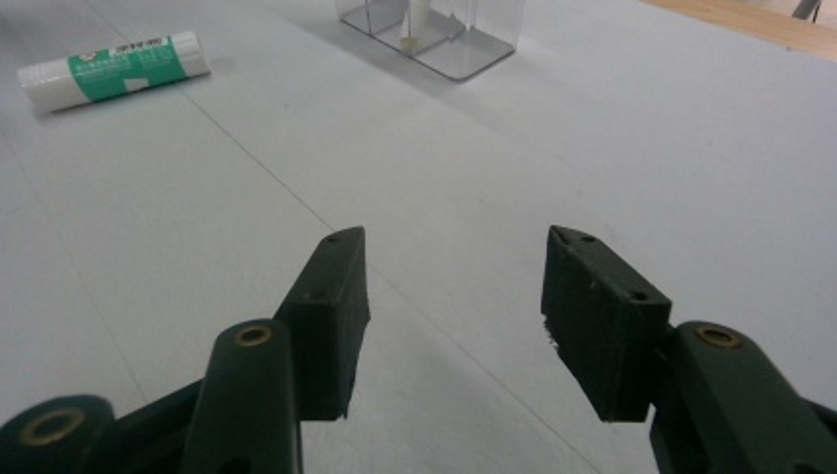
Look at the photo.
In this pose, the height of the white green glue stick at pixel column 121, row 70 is 2.4 centimeters.
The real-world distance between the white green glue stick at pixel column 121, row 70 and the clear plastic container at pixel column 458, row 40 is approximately 19.8 centimeters.
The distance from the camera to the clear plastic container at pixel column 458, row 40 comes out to 24.2 centimeters.
